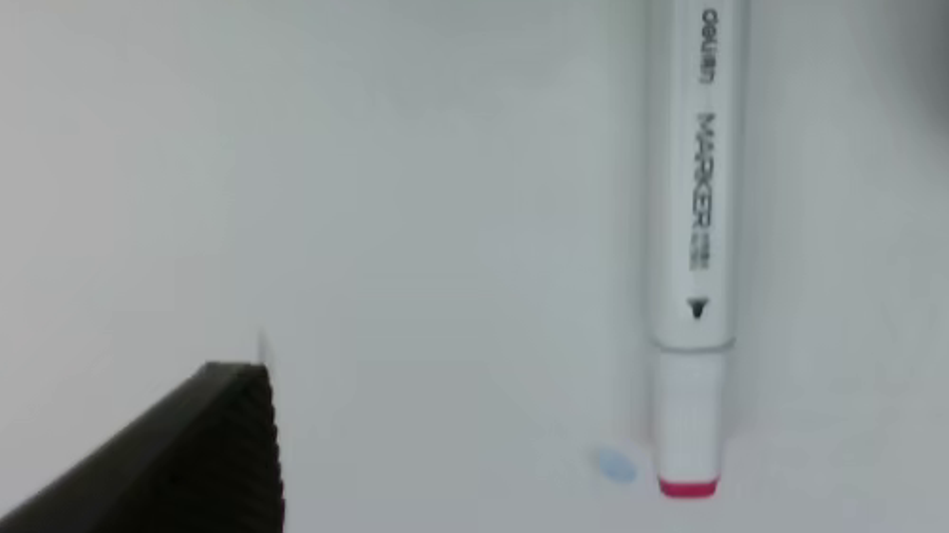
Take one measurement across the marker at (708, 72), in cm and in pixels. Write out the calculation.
Physical span ~ 1.4 cm
Endpoints: (651, 71), (742, 74)
Span in pixels = sqrt((742 - 651)**2 + (74 - 71)**2) = 91 px
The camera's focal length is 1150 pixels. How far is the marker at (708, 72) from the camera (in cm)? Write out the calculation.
Depth = focal length * physical span / span in pixels = 1150 * 1.4 / 91 = 17.7 cm
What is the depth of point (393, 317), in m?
0.204
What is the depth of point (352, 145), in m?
0.188
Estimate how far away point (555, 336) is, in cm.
20.9
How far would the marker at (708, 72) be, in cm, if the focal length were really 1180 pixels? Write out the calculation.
Depth = focal length * physical span / span in pixels = 1180 * 1.4 / 91 = 18.2 cm
